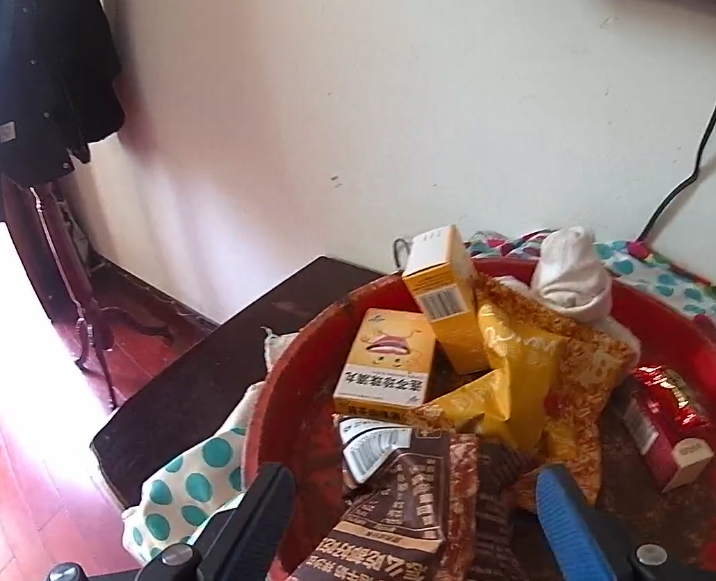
[INFO] the surface at <674, 461> to the surface at <662, 106> straight line: 35.3cm
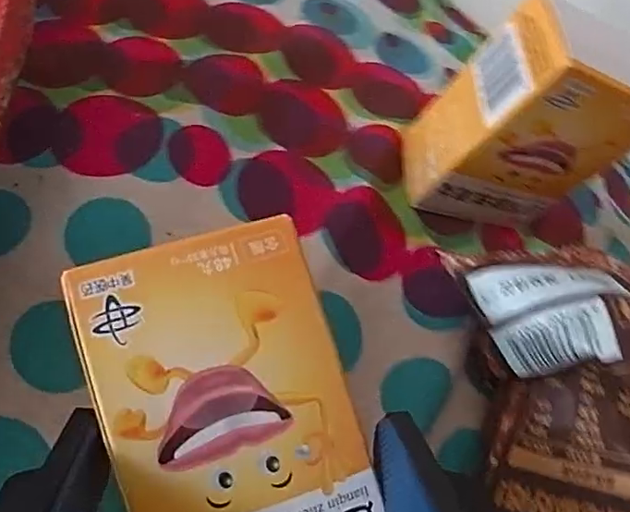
[INFO] the surface at <453, 69> to the surface at <592, 103> straight line: 11.6cm
